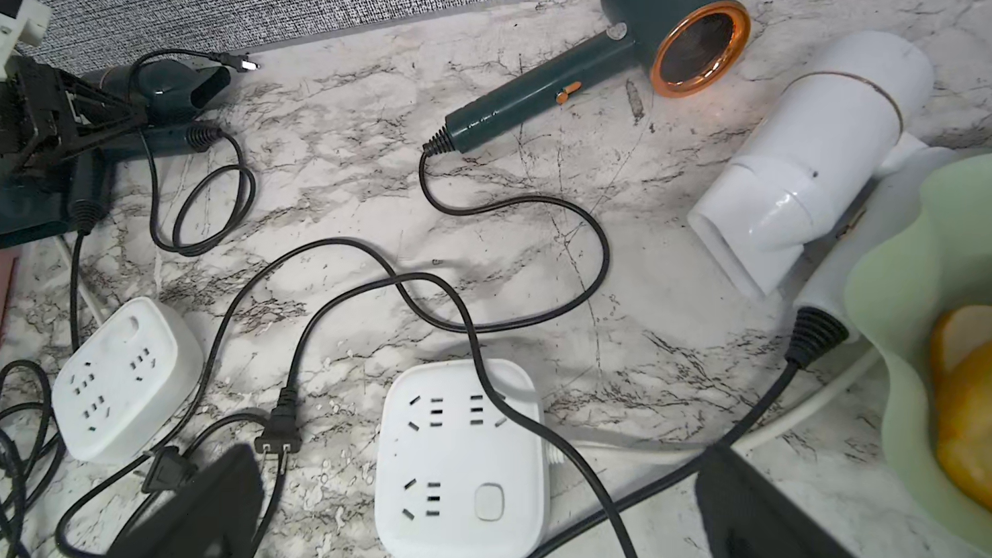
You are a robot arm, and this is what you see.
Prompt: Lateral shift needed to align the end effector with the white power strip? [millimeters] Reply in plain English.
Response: It comes to 17mm left.

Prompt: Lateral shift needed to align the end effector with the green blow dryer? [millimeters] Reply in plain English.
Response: It comes to 128mm right.

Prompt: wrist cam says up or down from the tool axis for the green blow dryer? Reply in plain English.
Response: Shift up.

